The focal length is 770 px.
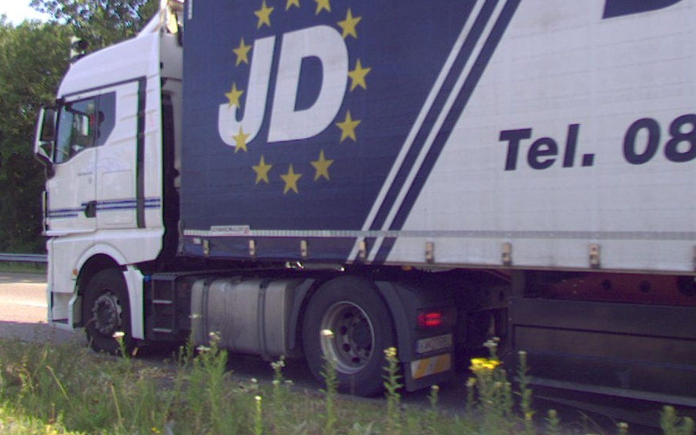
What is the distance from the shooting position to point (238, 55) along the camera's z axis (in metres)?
7.28

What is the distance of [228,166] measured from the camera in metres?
7.38

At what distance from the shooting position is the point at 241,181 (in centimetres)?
724

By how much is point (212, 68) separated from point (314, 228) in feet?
6.69

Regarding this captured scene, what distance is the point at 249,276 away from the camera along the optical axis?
310 inches

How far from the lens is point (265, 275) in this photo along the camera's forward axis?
8.02 metres

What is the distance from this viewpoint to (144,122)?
828 centimetres

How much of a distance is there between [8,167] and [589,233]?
37.8 m

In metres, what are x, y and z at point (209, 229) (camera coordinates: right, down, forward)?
(-1.34, 0.11, 7.55)

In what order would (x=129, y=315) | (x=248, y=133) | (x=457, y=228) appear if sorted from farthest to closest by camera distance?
(x=129, y=315) > (x=248, y=133) > (x=457, y=228)

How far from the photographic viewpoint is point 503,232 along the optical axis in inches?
213

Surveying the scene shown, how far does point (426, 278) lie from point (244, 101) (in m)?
2.47

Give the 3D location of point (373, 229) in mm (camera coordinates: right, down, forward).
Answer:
(202, 93, 6167)

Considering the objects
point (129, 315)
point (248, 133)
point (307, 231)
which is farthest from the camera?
point (129, 315)

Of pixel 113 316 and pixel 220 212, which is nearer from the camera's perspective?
pixel 220 212

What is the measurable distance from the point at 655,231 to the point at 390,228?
6.74 ft

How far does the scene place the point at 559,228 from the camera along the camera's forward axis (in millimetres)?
5125

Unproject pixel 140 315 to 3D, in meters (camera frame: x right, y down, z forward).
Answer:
(-2.17, 1.00, 8.25)

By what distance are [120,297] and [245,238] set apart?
2.14m

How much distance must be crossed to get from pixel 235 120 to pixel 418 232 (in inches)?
93.7

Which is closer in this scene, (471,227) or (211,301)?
(471,227)

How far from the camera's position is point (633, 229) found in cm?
479

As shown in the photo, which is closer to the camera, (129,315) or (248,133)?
(248,133)
